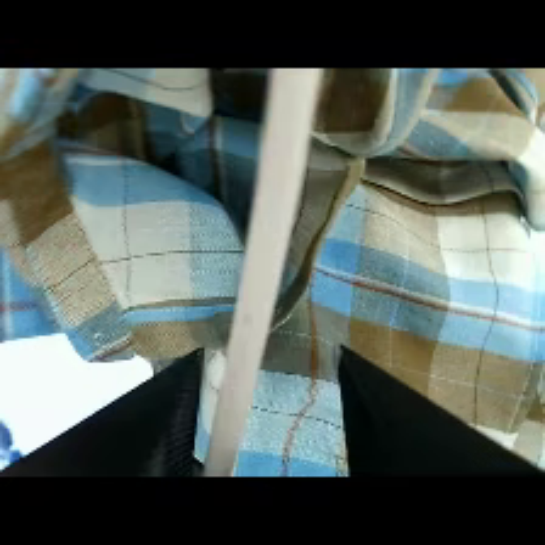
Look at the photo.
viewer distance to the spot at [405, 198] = 37.8 cm
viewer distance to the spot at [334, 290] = 34.4 cm
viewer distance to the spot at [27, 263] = 28.6 cm
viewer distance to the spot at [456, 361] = 36.4 cm
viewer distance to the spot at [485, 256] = 37.5 cm
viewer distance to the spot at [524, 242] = 38.5 cm
